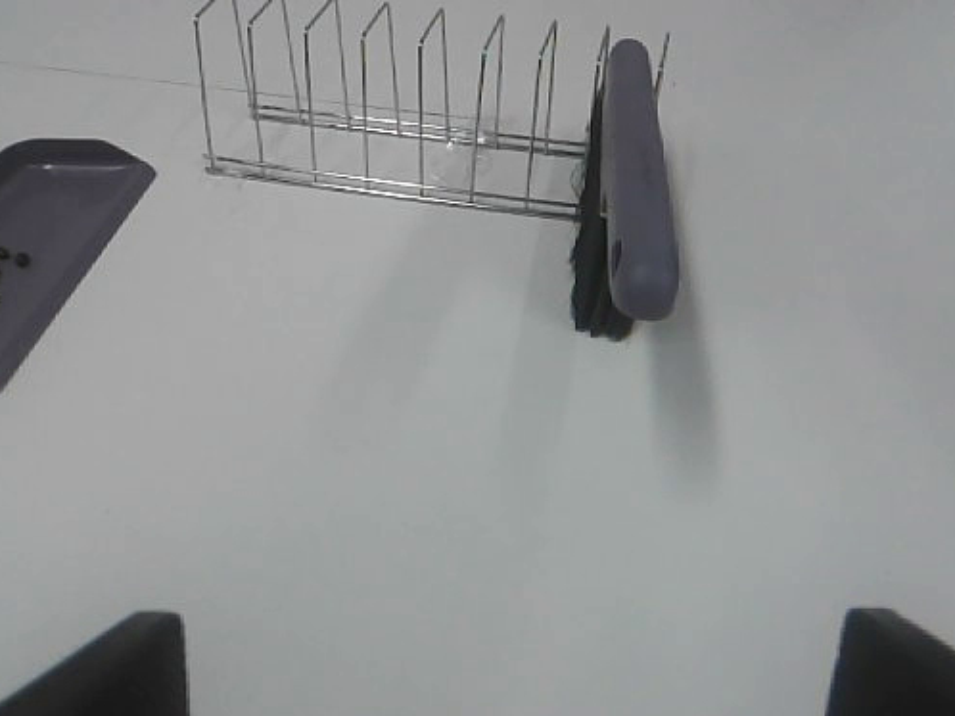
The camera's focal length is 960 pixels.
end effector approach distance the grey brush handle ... 31.8 cm
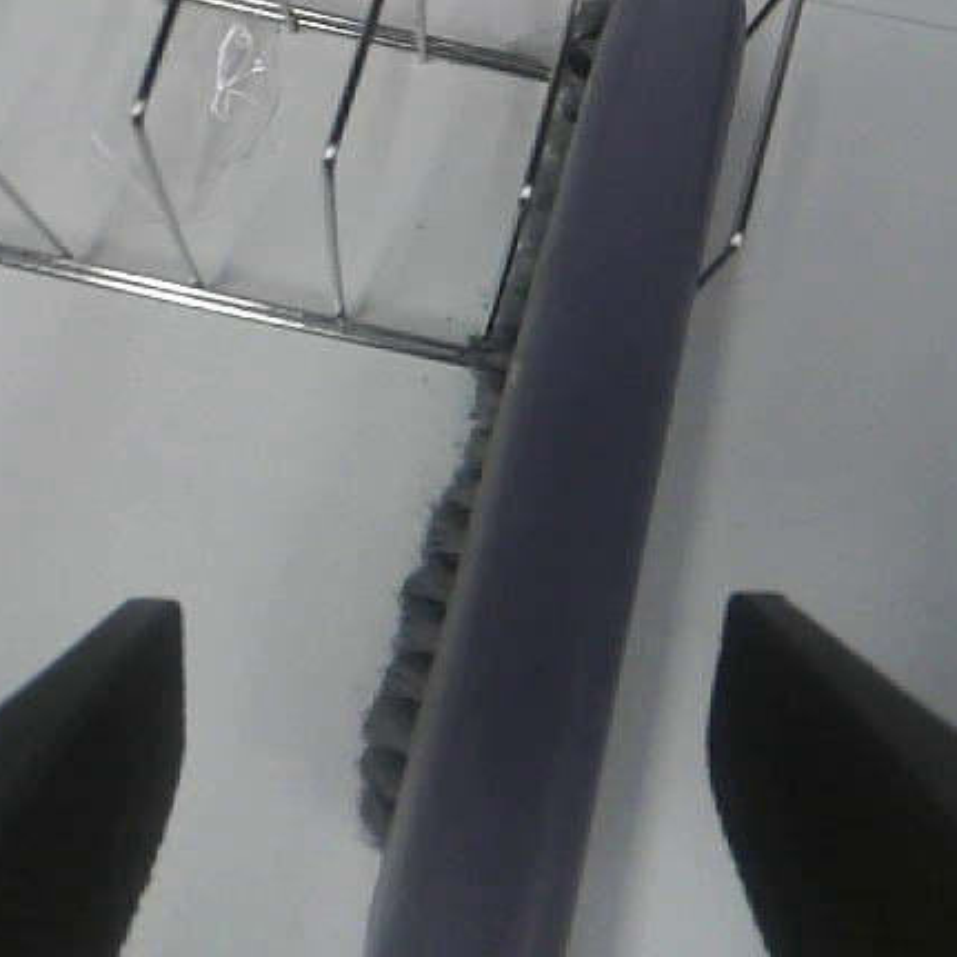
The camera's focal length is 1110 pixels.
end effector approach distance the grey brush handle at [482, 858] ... 4.6 cm
